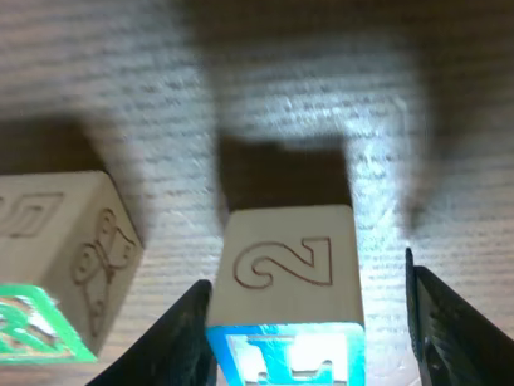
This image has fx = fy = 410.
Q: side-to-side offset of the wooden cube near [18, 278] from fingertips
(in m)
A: left 0.048
